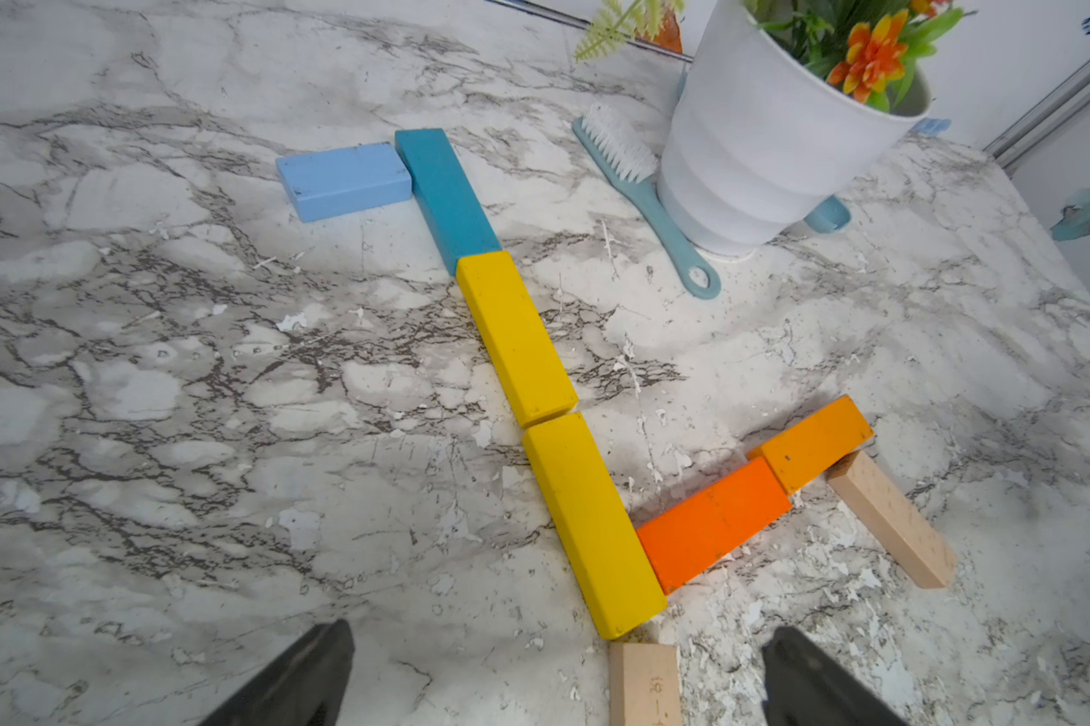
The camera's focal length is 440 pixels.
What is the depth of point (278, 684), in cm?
7.6
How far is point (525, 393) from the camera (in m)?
0.209
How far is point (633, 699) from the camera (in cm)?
16.9
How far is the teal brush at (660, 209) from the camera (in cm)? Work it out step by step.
Real span ≈ 15.6 cm
Opposite edges: (589, 109), (719, 291)
Apparent span = √((719 − 589)² + (291 − 109)²) = 224 px
Depth = focal length × real span / apparent span = 440 × 15.6 / 224 = 30.6 cm
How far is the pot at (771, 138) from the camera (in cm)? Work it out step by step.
Real span ≈ 10.8 cm
Opposite edges: (677, 106), (854, 176)
Apparent span = √((854 − 677)² + (176 − 106)²) = 190 px
Depth = focal length × real span / apparent span = 440 × 10.8 / 190 = 25.0 cm
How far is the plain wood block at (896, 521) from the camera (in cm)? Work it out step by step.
Real span ≈ 2.8 cm
Opposite edges: (877, 537), (914, 506)
Apparent span = √((914 − 877)² + (537 − 506)²) = 48 px
Depth = focal length × real span / apparent span = 440 × 2.8 / 48 = 25.7 cm
